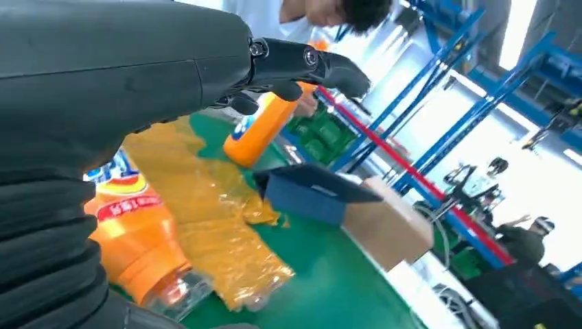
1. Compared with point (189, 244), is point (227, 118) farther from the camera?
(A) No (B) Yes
B
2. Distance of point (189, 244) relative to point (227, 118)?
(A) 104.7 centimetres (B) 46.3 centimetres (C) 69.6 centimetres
B
